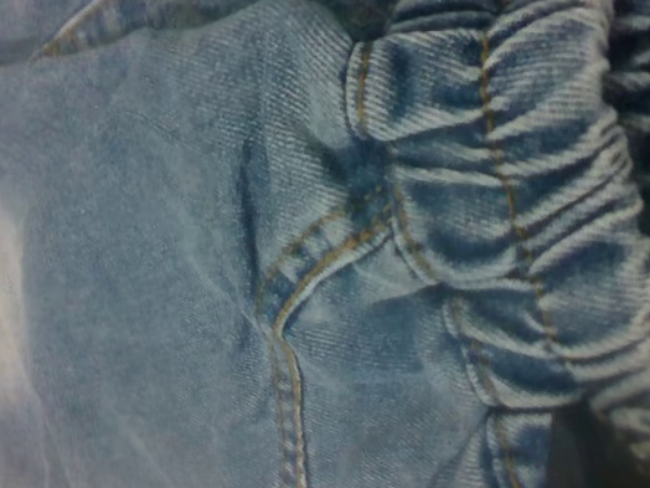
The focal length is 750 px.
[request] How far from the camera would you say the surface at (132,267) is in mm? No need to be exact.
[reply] 239 millimeters
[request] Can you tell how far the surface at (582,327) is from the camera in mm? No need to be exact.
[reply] 116 millimeters
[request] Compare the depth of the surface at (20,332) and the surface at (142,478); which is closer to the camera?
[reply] the surface at (142,478)
